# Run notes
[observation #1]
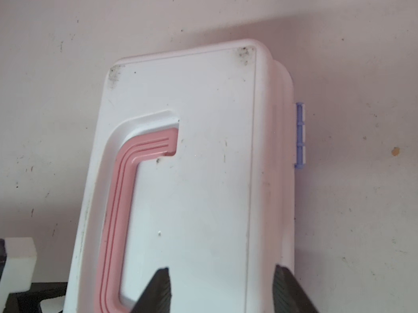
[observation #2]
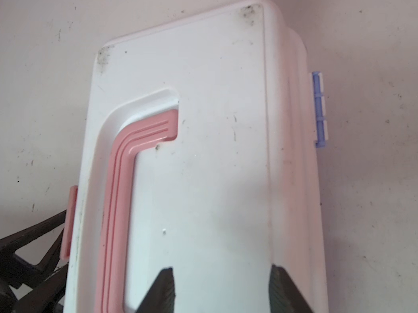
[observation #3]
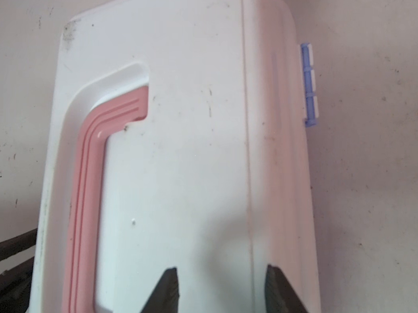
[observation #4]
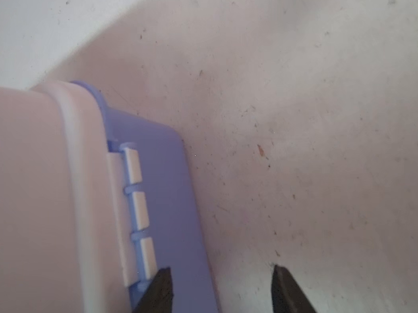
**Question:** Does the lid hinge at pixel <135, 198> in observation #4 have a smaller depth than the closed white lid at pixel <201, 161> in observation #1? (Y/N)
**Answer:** Y

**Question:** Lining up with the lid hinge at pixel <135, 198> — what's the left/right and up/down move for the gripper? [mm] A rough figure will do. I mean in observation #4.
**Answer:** Left: 32 millimetres, up: 16 millimetres

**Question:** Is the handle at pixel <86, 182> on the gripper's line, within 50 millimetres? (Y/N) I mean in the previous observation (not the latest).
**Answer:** N

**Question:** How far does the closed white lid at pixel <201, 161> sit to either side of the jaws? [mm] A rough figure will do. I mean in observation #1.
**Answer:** Left: 8 millimetres

